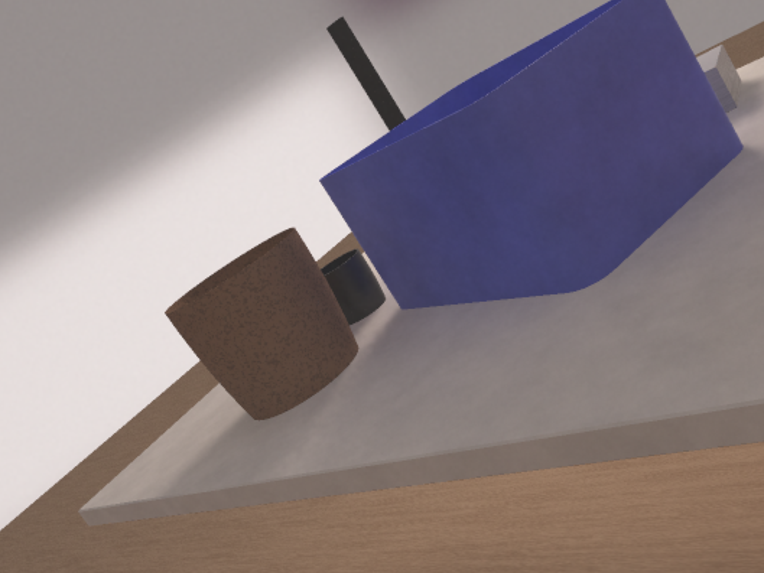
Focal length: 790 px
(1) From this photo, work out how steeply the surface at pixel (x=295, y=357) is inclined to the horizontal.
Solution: 83°
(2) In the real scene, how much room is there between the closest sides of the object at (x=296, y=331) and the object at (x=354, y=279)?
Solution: 53 millimeters
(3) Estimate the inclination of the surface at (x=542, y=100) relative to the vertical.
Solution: 0°
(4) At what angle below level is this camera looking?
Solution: 12°
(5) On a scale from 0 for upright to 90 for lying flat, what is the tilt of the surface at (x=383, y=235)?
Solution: 0°
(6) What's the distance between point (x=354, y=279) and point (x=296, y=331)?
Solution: 225 millimeters
